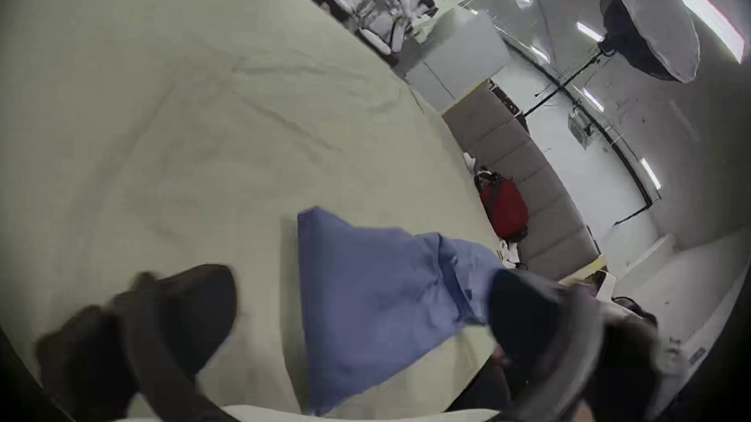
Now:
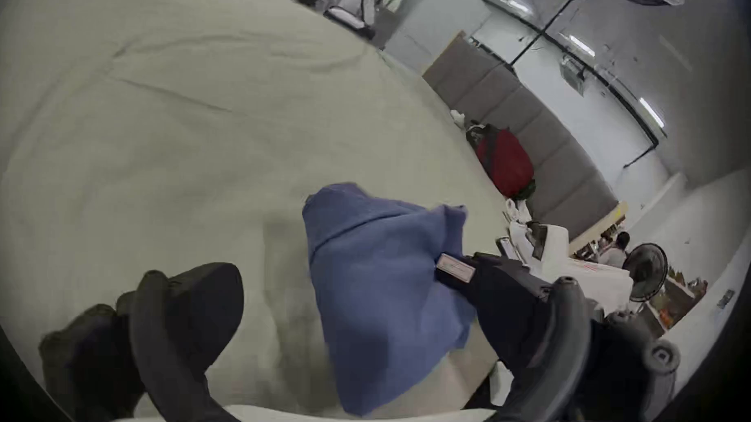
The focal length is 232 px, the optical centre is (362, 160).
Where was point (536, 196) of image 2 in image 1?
[526, 241]
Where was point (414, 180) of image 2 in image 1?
[439, 216]
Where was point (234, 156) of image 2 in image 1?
[342, 186]
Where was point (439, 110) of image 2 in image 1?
[454, 153]
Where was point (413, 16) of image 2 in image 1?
[438, 50]
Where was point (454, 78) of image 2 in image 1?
[471, 123]
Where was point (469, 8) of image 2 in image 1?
[494, 53]
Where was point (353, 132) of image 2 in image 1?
[403, 172]
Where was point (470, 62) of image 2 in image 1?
[489, 112]
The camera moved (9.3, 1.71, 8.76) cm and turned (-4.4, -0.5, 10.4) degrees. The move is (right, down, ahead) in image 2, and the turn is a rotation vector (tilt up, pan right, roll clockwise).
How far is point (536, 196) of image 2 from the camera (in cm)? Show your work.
Match in image 1: (526, 241)
Lens distortion: too large to triangulate
Depth ≈ 71.8 cm
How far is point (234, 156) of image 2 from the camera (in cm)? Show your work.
Match in image 1: (342, 186)
Lens distortion: too large to triangulate
Depth ≈ 18.0 cm
